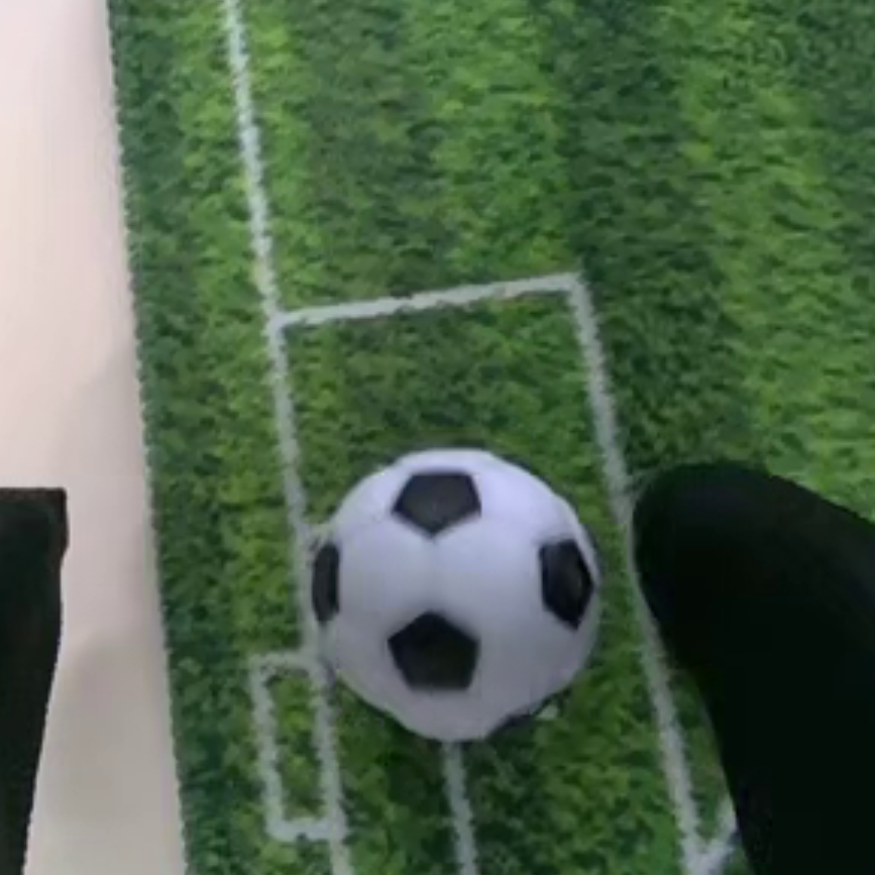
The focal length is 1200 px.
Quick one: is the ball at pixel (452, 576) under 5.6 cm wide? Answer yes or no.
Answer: Yes
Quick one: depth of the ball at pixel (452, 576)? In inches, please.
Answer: 3.7 in
